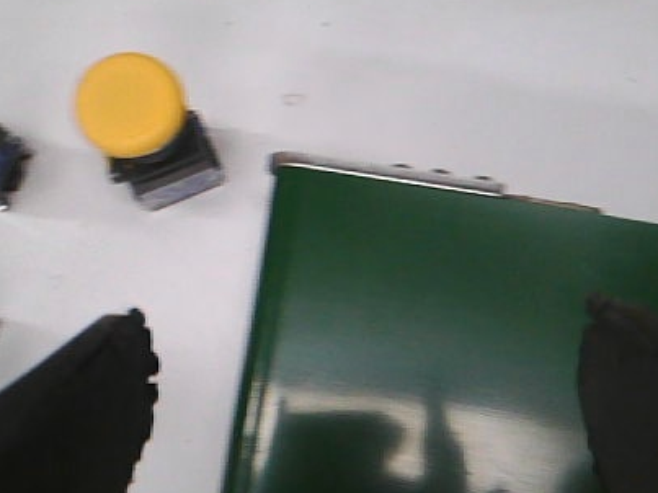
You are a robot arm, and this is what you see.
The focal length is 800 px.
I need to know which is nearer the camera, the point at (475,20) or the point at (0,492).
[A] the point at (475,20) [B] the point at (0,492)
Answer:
B
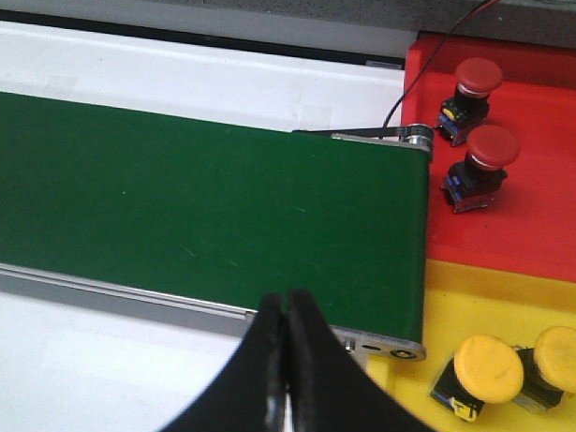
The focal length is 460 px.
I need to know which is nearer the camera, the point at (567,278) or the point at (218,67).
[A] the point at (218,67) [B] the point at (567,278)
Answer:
B
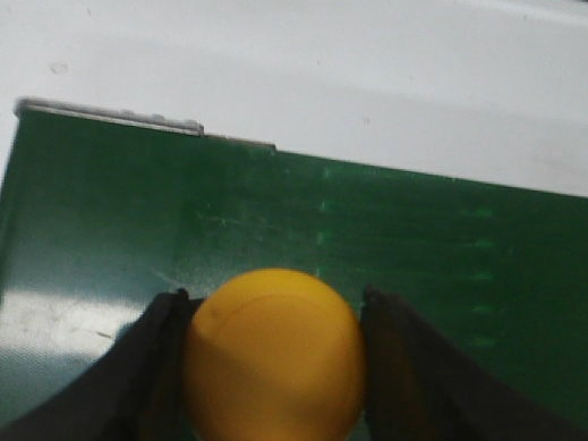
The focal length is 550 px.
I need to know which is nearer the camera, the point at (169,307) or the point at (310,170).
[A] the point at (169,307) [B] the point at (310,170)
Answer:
A
